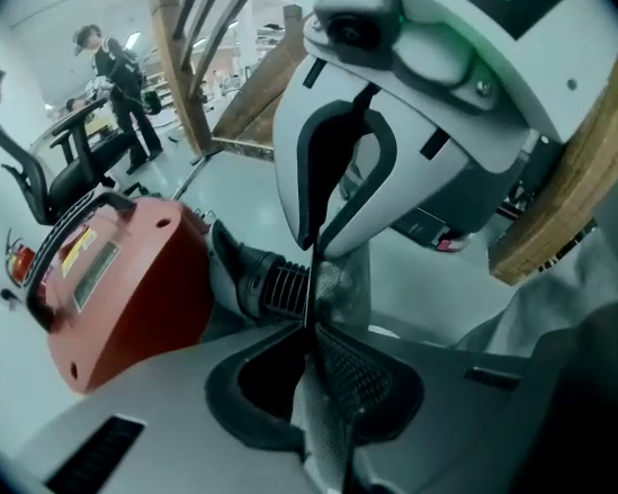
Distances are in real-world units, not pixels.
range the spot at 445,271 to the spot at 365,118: 29 inches.
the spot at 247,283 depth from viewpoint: 5 inches.
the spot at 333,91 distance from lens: 3 inches.
